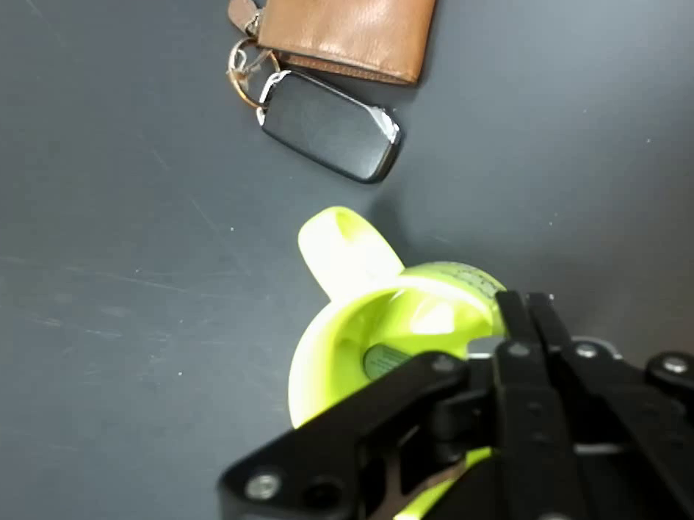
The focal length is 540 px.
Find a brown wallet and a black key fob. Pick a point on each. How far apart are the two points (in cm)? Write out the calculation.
Brown wallet: at (351, 37), depth: about 24.8 cm
Black key fob: at (344, 133), depth: about 26.5 cm
Offset in the image plane: about 4.0 cm
Depth offset = 26.5 - 24.8 = 1.7 cm
Total distance = sqrt(offset in the image plane^2 + depth offset^2) = sqrt(4.0^2 + 1.7^2) = 4.3 cm
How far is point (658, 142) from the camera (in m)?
0.253
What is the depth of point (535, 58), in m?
0.258
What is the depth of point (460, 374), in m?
0.118
